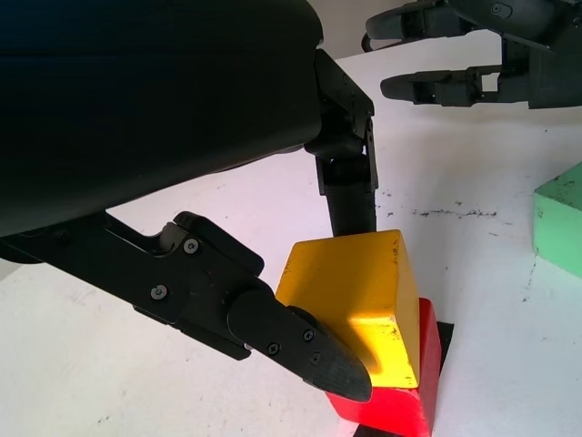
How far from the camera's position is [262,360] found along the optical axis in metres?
0.230

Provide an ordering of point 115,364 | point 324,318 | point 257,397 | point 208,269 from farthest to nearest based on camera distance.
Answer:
point 115,364
point 257,397
point 324,318
point 208,269

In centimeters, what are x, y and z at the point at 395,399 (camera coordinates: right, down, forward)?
(4.2, 7.3, 14.1)

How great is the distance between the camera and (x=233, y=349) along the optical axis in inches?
3.71

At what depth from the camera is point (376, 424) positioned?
0.532 feet

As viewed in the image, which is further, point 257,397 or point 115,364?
point 115,364

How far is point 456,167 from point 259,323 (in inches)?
10.17

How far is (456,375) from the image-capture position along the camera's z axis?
0.174 m

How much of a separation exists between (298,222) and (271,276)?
6.2 cm

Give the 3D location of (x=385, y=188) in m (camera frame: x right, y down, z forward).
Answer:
(0.084, -0.024, 0.314)

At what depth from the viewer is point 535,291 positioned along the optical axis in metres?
0.188

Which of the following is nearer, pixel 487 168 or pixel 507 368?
pixel 507 368

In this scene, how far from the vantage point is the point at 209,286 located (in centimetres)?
8.6

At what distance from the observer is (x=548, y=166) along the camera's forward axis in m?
0.252

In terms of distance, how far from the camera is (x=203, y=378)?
9.42 inches

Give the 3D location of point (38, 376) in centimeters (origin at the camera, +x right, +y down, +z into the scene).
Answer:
(-22.2, 14.2, 31.3)

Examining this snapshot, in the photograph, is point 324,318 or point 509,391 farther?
point 509,391

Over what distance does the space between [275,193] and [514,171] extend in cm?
21.5

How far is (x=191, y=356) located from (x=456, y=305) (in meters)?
0.183

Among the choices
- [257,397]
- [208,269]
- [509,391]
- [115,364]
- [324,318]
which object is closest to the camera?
[208,269]

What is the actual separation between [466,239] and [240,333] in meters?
0.192

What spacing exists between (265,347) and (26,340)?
39.1 centimetres

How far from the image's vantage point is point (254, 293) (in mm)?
90
